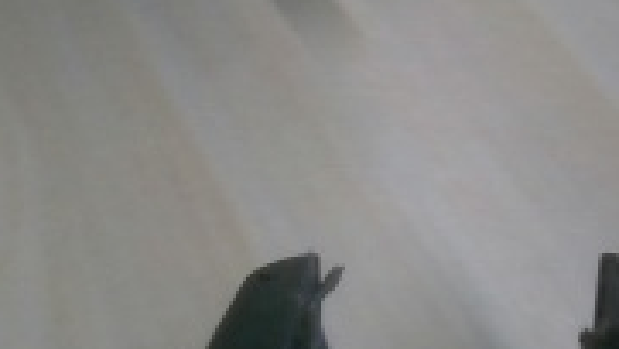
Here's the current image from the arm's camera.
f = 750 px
> Quick one: depth of the spot at column 182, row 32?
0.186 meters
> Any idea how far the spot at column 224, row 25 is from the spot at column 182, row 32?
0.010 meters
> What depth would a depth sensor at the camera report for the spot at column 501, row 227?
0.147 meters
> Report the depth value at the spot at column 593, row 42.
0.164 meters
